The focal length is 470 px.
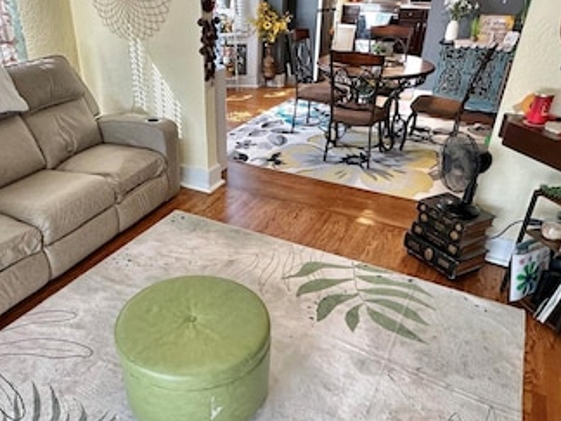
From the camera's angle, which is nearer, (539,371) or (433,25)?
(539,371)

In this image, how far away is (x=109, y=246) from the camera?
289cm

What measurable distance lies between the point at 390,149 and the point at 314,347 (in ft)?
9.38

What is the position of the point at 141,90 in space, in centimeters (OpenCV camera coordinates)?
(-110, -93, 359)

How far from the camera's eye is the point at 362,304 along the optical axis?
2483 millimetres

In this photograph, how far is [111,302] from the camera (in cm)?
239

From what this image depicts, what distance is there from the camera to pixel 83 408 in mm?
1806

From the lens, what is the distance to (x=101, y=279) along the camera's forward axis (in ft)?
8.39

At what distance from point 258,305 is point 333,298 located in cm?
83

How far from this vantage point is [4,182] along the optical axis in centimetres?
262

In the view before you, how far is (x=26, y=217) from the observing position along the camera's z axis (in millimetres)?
2347

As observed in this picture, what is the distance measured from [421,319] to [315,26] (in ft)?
17.8

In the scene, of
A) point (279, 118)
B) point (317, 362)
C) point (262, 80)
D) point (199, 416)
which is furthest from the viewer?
point (262, 80)

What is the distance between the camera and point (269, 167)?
4145 mm

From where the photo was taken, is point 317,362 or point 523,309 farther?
point 523,309

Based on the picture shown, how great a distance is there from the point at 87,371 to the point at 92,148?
68.7 inches

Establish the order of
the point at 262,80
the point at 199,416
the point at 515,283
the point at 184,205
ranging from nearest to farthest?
the point at 199,416
the point at 515,283
the point at 184,205
the point at 262,80

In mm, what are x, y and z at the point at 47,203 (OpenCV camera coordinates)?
(-1262, -35, 2412)

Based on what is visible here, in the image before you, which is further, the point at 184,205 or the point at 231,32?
the point at 231,32

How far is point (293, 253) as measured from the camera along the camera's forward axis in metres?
2.90

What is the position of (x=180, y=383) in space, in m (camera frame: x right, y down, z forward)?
(-0.33, 0.56, 1.47)

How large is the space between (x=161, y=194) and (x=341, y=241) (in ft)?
4.27

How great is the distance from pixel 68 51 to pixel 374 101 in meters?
2.55
